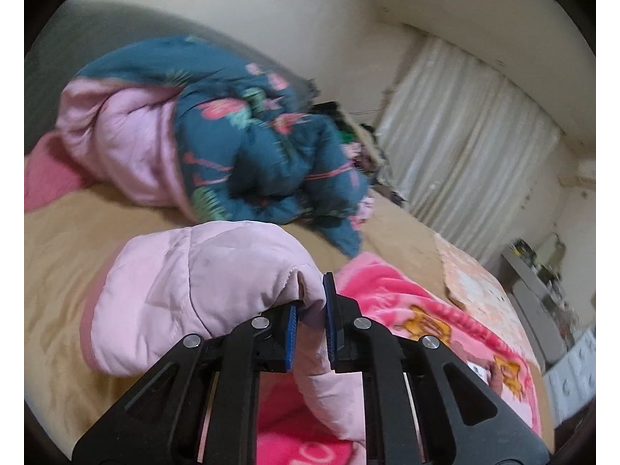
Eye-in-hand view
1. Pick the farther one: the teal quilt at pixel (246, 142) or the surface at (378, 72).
surface at (378, 72)
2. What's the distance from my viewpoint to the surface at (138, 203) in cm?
42.5
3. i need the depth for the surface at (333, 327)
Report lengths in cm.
7.7
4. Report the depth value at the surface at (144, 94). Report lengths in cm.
33.5
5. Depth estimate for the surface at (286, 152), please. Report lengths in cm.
55.0
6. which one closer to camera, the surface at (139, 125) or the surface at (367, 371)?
surface at (367, 371)
